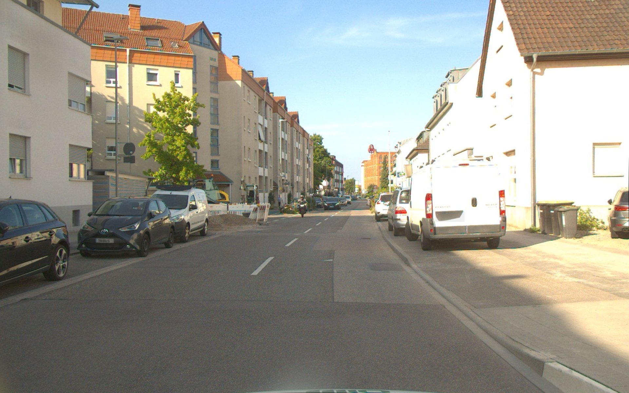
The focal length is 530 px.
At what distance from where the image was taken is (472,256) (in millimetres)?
12372

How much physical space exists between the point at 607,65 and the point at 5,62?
67.2ft

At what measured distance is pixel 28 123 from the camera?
18.2 metres

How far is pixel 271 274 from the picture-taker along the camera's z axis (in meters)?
10.3

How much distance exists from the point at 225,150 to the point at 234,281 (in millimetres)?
41810

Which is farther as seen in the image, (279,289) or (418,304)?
(279,289)

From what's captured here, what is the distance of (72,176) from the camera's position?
21.6 m

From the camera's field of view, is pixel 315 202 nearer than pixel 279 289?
No

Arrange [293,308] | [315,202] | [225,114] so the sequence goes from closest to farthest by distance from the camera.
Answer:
1. [293,308]
2. [225,114]
3. [315,202]

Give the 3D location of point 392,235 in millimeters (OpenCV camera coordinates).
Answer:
(2642, 1466, 19042)

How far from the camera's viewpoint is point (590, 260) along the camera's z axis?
36.0 ft

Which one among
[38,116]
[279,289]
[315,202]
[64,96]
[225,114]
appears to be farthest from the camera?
[315,202]

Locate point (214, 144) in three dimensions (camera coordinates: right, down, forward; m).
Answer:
(-10.08, -4.45, 50.63)

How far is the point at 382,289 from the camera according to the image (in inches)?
350

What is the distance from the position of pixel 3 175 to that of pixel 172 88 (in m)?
26.4

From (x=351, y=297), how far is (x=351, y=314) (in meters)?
1.16

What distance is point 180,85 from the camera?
1763 inches

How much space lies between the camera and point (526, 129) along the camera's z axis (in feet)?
62.8

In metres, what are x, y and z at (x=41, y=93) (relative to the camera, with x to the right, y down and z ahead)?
(-9.99, -3.42, 18.98)

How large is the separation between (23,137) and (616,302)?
18193mm

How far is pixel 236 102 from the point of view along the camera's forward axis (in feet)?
164

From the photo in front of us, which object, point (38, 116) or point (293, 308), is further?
point (38, 116)

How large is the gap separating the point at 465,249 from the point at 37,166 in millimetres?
14813
